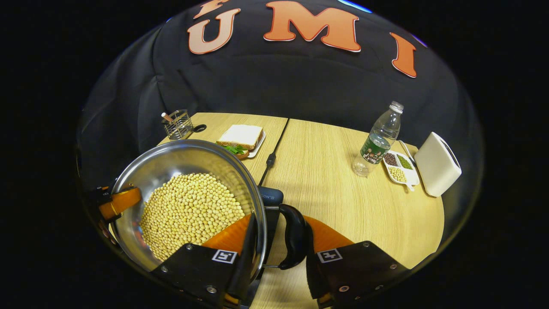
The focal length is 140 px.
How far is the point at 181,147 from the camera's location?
197 mm

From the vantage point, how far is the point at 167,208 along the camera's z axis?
0.568ft

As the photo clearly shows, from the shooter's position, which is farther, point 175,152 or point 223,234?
point 175,152

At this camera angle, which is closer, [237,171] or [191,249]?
[191,249]

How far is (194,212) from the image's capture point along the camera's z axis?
17.7 centimetres

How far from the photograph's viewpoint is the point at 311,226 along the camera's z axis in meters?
0.111

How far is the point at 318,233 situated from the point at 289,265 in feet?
0.142

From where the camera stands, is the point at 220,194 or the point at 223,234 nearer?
the point at 223,234

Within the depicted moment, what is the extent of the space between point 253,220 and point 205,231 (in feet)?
0.312

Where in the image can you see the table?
[326,193]

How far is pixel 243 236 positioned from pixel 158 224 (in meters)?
0.174

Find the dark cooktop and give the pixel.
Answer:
(270, 195)

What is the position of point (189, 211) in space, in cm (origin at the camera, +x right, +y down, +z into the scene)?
(-12.2, 7.4, 17.6)

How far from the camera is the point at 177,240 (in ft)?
0.464

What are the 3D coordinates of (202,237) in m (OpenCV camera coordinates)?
(-0.093, 0.107, 0.152)

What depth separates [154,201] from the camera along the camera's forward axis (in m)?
0.179

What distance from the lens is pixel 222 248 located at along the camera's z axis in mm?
79

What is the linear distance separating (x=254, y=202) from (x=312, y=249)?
0.074m

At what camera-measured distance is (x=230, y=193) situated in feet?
0.658
